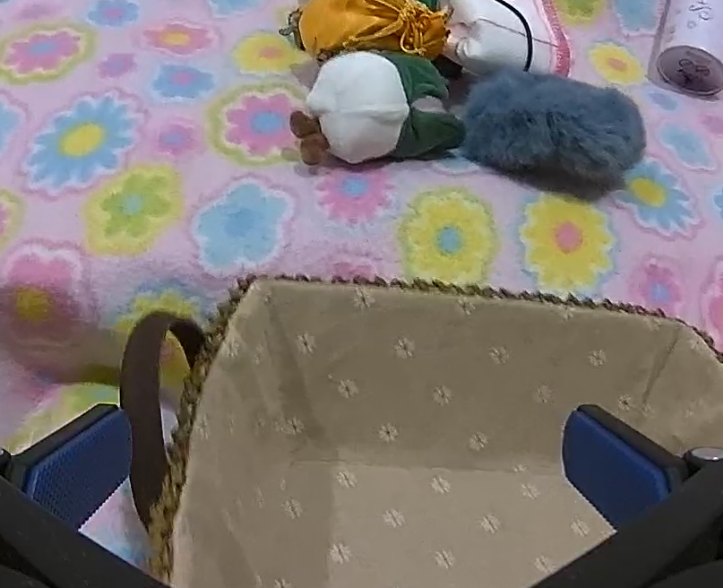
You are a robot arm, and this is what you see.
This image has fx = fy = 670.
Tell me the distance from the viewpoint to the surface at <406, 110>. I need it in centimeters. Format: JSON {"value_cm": 33.9}
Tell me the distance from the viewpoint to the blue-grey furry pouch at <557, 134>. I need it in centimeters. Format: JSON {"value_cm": 33.1}
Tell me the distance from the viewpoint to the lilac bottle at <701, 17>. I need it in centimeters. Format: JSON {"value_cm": 45.4}
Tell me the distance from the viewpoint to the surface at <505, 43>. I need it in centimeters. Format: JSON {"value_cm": 38.2}
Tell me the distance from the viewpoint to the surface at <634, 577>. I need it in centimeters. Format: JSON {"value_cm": 6.5}
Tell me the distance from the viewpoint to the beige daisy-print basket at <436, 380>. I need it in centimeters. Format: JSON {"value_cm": 31.8}
